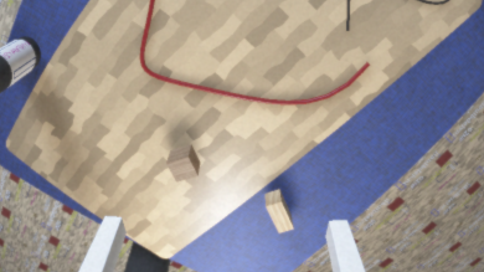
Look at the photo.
(1) how far forward must the claw go to be level with the block seen at (184, 163)
Report lengths in meters. Digits only.
Solution: 0.251
(2) Work out how far left or right the block seen at (278, 211) is from the claw. Report lengths in meters. Digits only. Count left as positive.
Solution: -0.057
(3) How far ahead of the fingertips, along the approach axis, is the bottle? Report lengths in meters. Digits only.
Solution: 0.201
(4) If the gripper moves 0.6 m in the direction it points, is it still short of the block seen at (278, 211), or not? (Y/N)
Solution: N
(5) Are my finger tips less than 0.47 m off from the spot at (179, 154)? (Y/N)
Solution: Y
